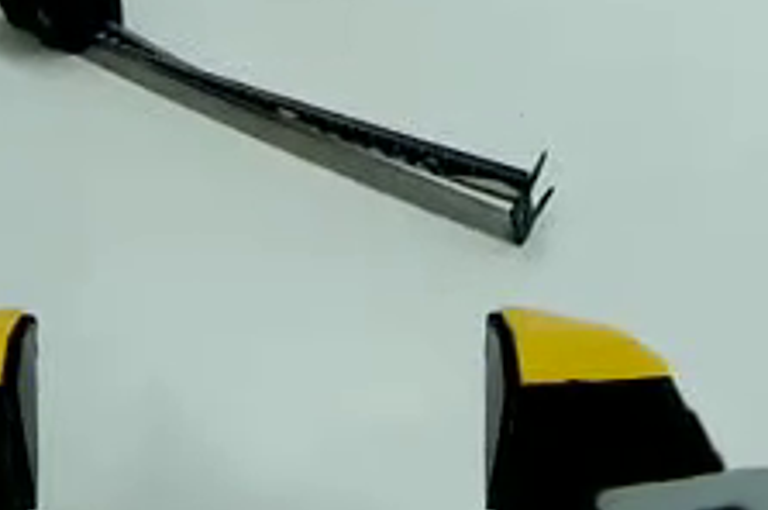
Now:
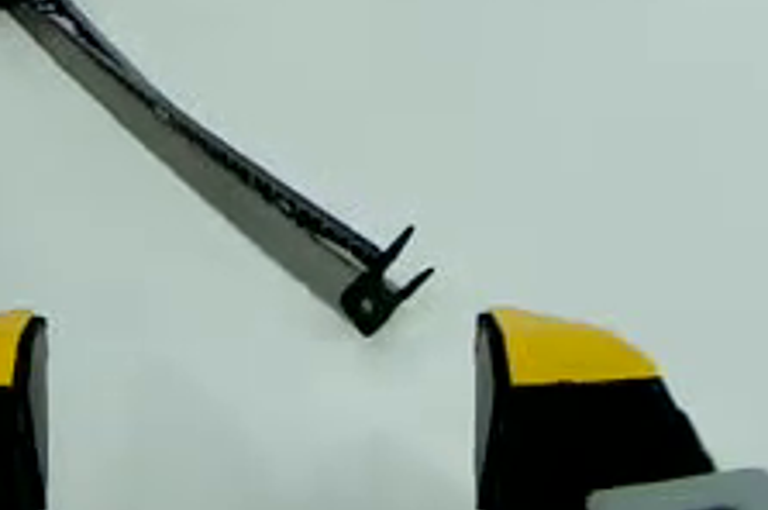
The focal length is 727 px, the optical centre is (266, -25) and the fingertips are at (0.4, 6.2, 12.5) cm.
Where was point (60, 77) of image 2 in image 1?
[158, 105]
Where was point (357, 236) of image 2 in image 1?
[502, 165]
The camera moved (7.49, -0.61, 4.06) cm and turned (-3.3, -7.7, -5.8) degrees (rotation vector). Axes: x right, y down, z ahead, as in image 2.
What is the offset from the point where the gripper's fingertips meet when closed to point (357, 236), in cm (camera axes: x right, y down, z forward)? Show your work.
In image 1: (502, 165)
Lens distortion: noticeable, but triangulation still works here
Corrected for the turn = (502, 165) rotated by (3.3, 7.7, 5.8) degrees = (591, 158)
Shift in x = 591 - 357 = 234 px
Pixels from centre = 591 - 266 = 325 px
Depth = (focal length × move right - pixels from centre × move ahead) / shift = (727 × 7.49 - 325 × 4.06) / 234 = (5445.23 - 1319.5) / 234 = 4125.73 / 234 = 17.6 cm
Right of the camera ≈ 2.3 cm
Down from the camera ≈ 6.6 cm
From the fingertips = (right, down, depth) - fingertips = (2.3, 6.6, 17.6) - (0.4, 6.2, 12.5) = (1.9, 0.4, 5.1) cm
Would the fingertips close on that exact spot? no
